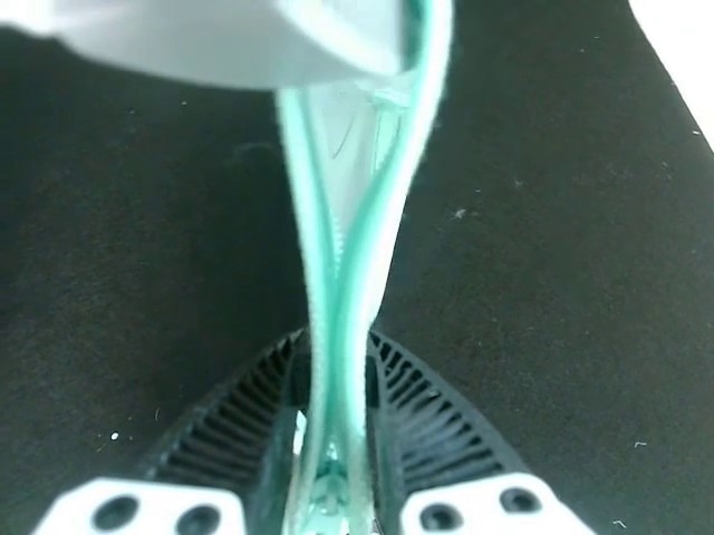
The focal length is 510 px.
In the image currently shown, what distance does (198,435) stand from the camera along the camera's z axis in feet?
0.300

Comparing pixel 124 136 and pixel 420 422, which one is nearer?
pixel 420 422

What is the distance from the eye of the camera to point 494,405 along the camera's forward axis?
0.247 m

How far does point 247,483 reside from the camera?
8.3 centimetres

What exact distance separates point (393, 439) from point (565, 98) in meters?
0.245

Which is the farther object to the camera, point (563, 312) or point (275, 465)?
point (563, 312)

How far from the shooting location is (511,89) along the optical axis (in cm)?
27.0

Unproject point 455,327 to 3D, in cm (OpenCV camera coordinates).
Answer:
(5.1, 3.3, 24.9)

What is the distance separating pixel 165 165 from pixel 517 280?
18.2cm

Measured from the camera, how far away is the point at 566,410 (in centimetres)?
25.4

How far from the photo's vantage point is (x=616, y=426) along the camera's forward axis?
10.14 inches

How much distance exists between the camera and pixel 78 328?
22.4 cm

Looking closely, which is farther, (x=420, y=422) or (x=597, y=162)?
(x=597, y=162)

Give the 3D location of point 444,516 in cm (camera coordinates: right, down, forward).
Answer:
(1.4, 3.7, 7.4)

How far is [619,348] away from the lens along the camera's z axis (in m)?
0.264

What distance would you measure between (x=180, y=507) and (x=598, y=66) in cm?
29.9

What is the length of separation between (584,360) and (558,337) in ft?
0.059

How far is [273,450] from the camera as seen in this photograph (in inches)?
3.60

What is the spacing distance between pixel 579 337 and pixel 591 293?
0.95 inches

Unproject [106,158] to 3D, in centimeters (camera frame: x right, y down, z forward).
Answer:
(-11.4, -4.7, 23.6)
